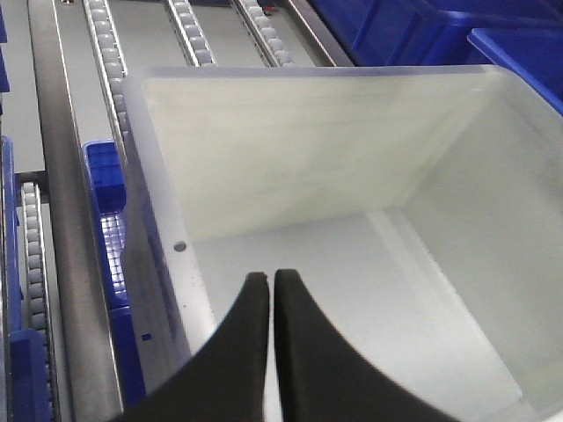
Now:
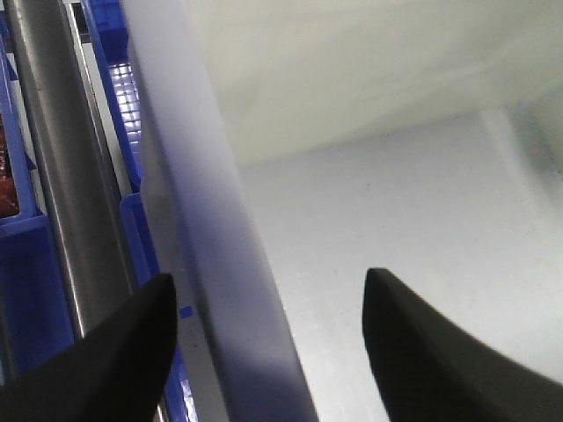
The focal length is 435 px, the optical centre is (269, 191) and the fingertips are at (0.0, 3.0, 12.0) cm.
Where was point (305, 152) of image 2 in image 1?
[240, 234]
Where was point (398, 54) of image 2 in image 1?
[278, 158]
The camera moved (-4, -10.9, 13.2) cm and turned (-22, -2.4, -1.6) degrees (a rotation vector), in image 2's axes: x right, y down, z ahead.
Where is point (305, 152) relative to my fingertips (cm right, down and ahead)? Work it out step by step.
Same point in image 1: (240, 234)
Lens distortion: small
With the camera's turn undone = (240, 234) rotated by (22, 2.4, 1.6) degrees = (259, 63)
Disparity in y = 63 - 152 = -89 px
Pixels from centre = 63 - 191 = -128 px
Depth = (focal length * move down - pixels from centre * move ahead) / disparity = (435 * (-10.9) - (-128) * 13.2) / (-89) = (-4741.5 - (-1689.6)) / (-89) = -3051.9 / (-89) = 34.3 cm
Right of the camera = (x - centre x) * depth / focal length = (305 - 269) * 34.3 / 435 = 2.8 cm
Down from the camera = (y - centre y) * depth / focal length = (152 - 191) * 34.3 / 435 = -3.1 cm
From the fingertips = (right, down, depth) - fingertips = (2.8, -3.1, 34.3) - (0.0, 3.0, 12.0) = (2.8, -6.1, 22.3) cm
Between the fingers? no
